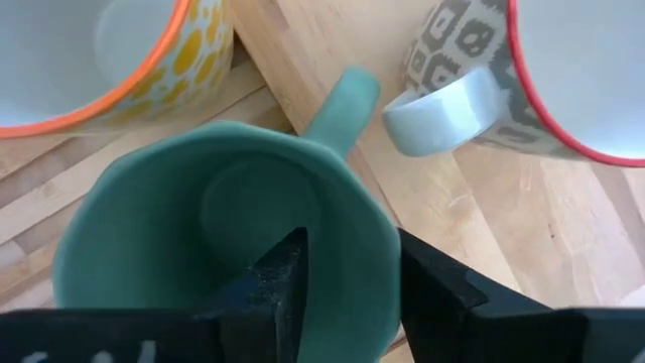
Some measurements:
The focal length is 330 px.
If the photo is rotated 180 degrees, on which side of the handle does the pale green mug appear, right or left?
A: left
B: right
B

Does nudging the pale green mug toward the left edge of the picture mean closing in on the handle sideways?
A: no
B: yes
A

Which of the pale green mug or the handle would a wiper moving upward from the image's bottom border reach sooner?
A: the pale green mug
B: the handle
A

